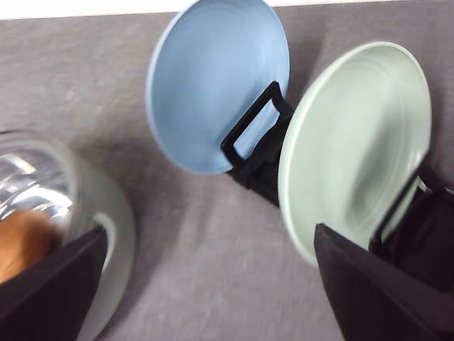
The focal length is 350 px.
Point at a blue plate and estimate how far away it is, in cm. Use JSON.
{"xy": [222, 51], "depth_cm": 39.9}
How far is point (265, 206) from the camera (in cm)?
43.1
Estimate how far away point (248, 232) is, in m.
0.420
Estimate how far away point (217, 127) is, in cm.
43.0
